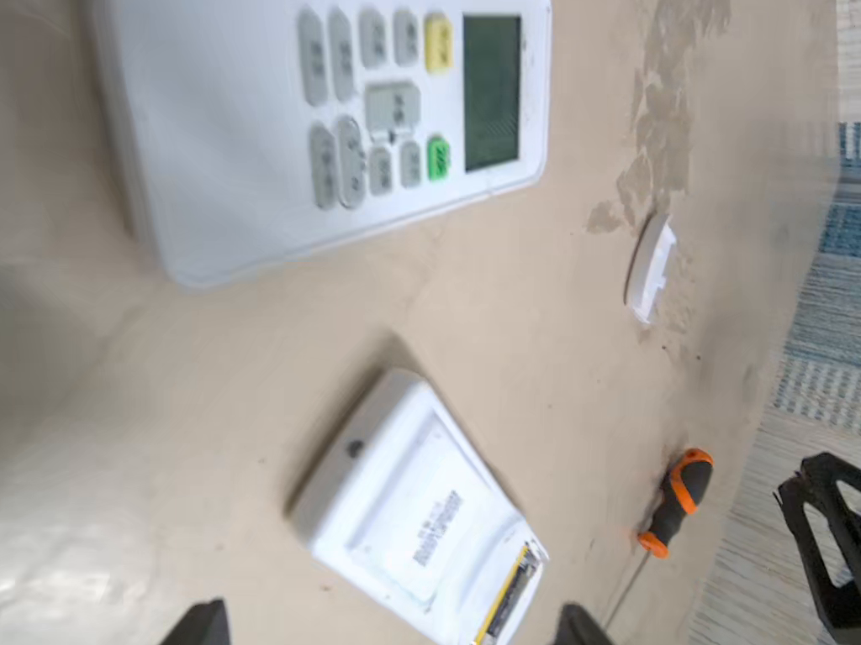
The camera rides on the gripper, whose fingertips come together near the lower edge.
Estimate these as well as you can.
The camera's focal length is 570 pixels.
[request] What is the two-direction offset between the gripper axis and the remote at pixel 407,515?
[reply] right: 0.008 m; down: 0.041 m
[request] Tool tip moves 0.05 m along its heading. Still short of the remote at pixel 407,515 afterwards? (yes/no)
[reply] yes
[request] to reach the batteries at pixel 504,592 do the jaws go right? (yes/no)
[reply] yes
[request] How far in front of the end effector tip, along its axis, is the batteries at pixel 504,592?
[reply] approximately 0.095 m
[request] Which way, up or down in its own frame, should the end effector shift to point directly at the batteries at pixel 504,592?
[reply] down
